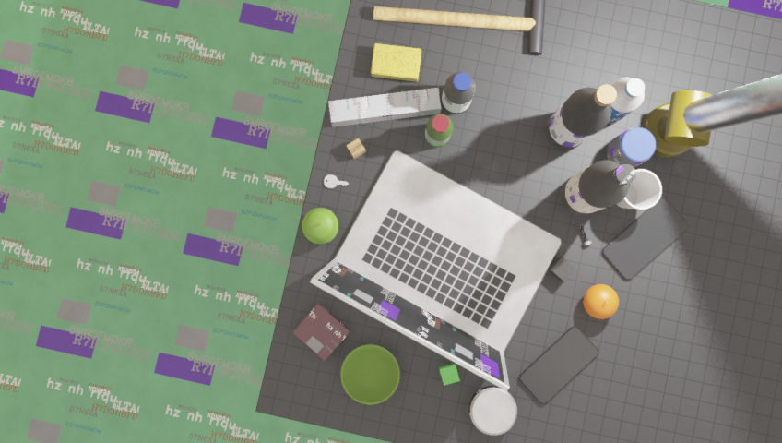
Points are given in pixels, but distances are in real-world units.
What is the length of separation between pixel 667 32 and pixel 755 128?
245 millimetres

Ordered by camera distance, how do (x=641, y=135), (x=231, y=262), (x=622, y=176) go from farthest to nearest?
(x=231, y=262), (x=641, y=135), (x=622, y=176)

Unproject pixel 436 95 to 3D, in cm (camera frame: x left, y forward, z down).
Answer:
(-8.3, 151.7, -23.0)

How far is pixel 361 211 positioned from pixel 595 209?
41.9cm

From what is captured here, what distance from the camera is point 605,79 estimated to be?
1.57 meters

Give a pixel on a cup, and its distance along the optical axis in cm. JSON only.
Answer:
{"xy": [643, 191], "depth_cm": 152.0}

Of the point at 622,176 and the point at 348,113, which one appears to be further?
the point at 348,113

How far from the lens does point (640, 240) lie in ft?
5.04

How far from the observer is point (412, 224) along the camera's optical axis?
1.53m

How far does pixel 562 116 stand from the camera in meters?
1.40

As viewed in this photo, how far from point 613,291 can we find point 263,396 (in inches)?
26.20

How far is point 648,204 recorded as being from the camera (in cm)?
146.3

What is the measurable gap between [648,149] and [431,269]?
441 millimetres

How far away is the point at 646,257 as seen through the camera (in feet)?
5.03

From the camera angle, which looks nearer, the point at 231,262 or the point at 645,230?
the point at 645,230

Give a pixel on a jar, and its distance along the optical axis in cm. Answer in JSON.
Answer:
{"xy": [632, 147], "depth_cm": 145.6}

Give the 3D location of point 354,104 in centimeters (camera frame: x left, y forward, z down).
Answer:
(6.7, 151.6, -21.3)

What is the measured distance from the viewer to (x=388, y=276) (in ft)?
5.01

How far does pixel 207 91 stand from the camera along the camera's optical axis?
233.6 cm
